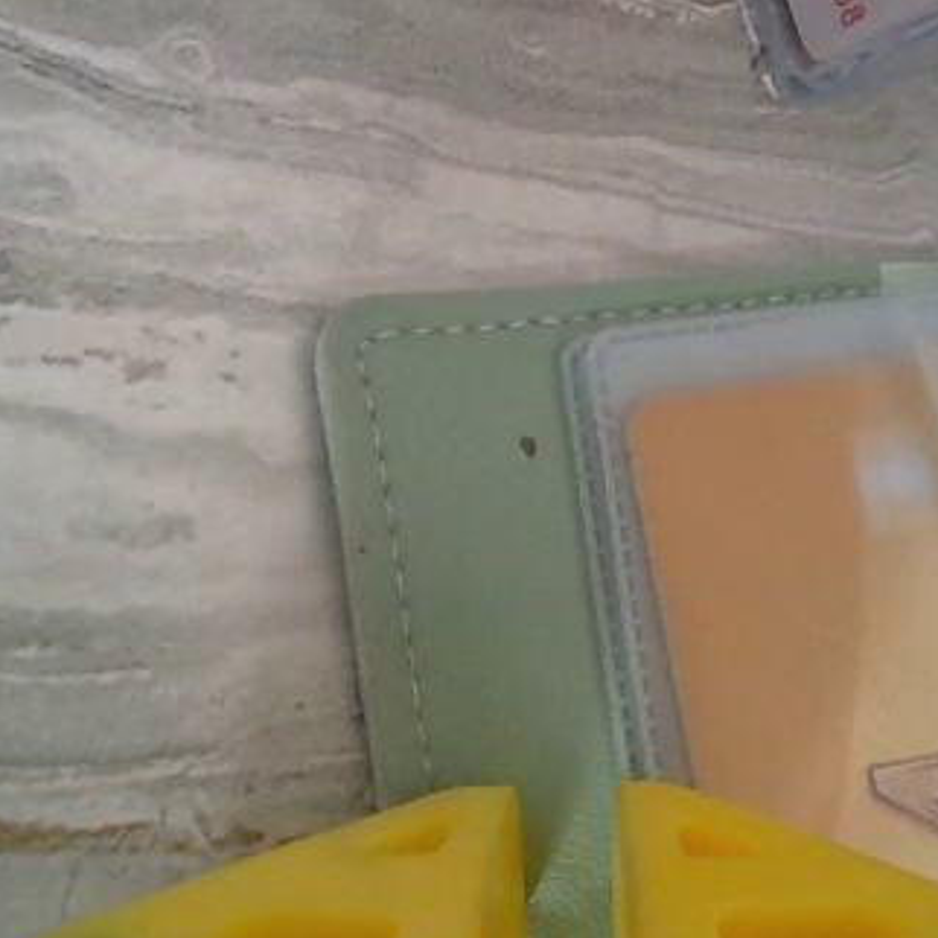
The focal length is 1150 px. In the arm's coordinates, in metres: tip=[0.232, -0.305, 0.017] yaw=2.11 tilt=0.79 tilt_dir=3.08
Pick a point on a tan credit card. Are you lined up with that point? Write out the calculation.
Tan credit card: pixel (849, 592)
Going straight down, the gripper lands at: (546, 841)
Gap right in the picture: about 0.028 m
Gap up in the picture: about 0.021 m
Picture right, in the arm's axes = (cos(yaw), sin(yaw)) = (cos(2.11), sin(2.11)) = (-0.513, 0.858)
Picture up, in the arm's axes = (-sin(yaw), cos(yaw)) = (-0.858, -0.513)
Move = gap right * picture right + gap up * picture up = 0.028 * (-0.513, 0.858) + 0.021 * (-0.858, -0.513) = (-0.032, 0.013) m
Target = tip + move = (0.232, -0.305) + (-0.032, 0.013) = (0.200, -0.292) m
Length of the move = sqrt((-0.032)^2 + 0.013^2) = 0.035 m
Lined up (within 0.02 m)? 0.035 >= 0.02, so no
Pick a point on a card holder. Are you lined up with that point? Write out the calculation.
Card holder: pixel (455, 502)
Going straight down, the gripper lands at: (546, 841)
Gap right in the picture: about -0.008 m
Gap up in the picture: about 0.028 m
Picture right, in the arm's axes = (cos(yaw), sin(yaw)) = (cos(2.11), sin(2.11)) = (-0.513, 0.858)
Picture up, in the arm's axes = (-sin(yaw), cos(yaw)) = (-0.858, -0.513)
Move = gap right * picture right + gap up * picture up = -0.008 * (-0.513, 0.858) + 0.028 * (-0.858, -0.513) = (-0.020, -0.021) m
Target = tip + move = (0.232, -0.305) + (-0.020, -0.021) = (0.212, -0.326) m
Length of the move = sqrt((-0.020)^2 + (-0.021)^2) = 0.029 m
Lined up (within 0.02 m)? 0.029 >= 0.02, so no
